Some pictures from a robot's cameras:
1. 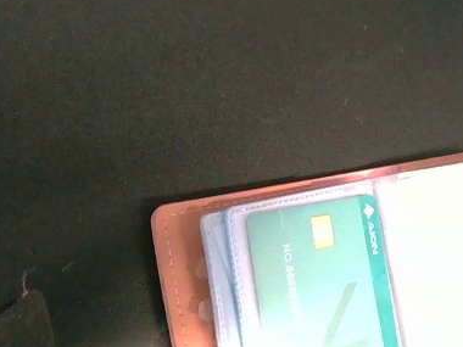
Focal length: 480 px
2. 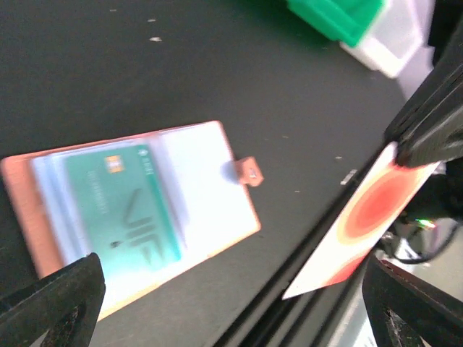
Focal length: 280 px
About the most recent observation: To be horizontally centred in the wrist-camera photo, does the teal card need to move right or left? right
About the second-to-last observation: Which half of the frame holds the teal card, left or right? right
